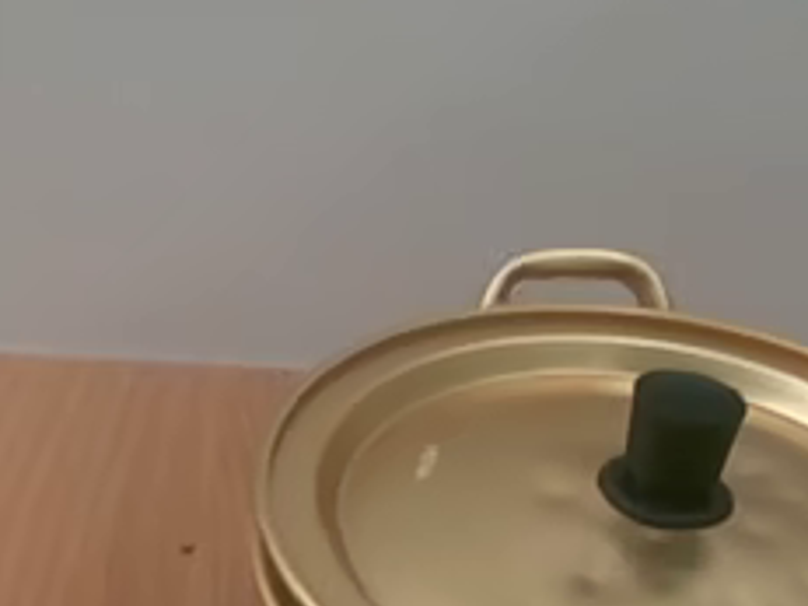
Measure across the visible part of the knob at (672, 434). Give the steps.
True span ≈ 3.4 cm
Edges: (662, 528), (680, 371)
Apparent span = √((680 − 662)² + (528 − 371)²) = 158 px
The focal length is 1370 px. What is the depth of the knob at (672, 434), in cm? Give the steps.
Depth = focal length × true span / apparent span = 1370 × 3.4 / 158 = 29.5 cm
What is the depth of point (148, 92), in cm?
44.5
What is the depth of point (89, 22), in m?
0.433
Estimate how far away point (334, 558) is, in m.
0.271
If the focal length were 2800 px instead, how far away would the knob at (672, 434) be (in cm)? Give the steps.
Depth = focal length × true span / apparent span = 2800 × 3.4 / 158 = 60.3 cm
